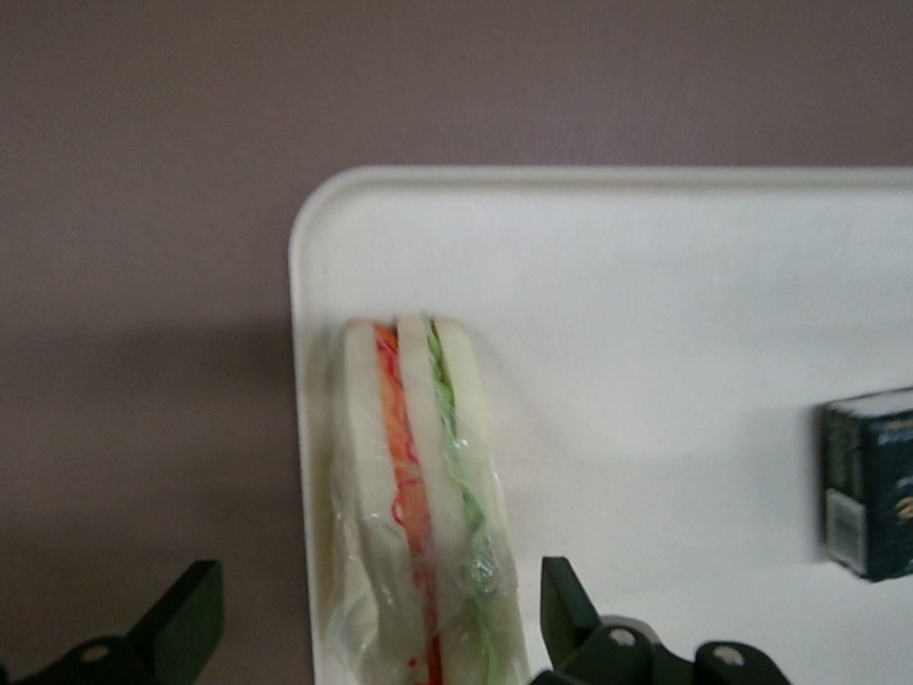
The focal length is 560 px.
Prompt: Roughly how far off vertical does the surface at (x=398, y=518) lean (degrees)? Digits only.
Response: 51

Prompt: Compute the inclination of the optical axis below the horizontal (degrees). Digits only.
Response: 82

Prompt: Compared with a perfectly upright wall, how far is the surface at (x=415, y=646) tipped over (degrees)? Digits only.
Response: 79

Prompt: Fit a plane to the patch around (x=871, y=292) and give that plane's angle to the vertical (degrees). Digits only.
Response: 89

